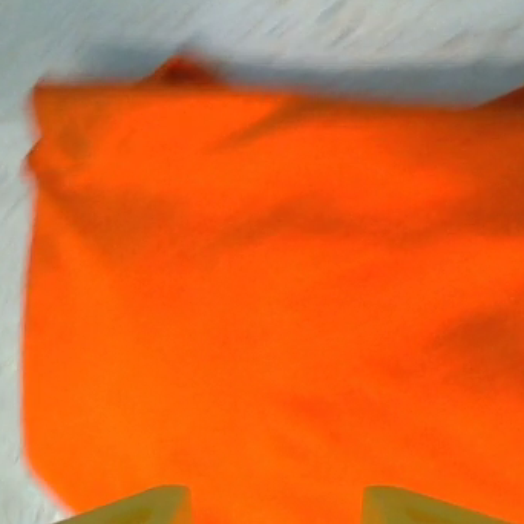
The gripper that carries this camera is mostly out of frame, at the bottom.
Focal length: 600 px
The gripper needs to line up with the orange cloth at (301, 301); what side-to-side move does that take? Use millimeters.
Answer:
9 mm to the right
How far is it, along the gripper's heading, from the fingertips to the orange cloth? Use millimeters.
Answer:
109 mm
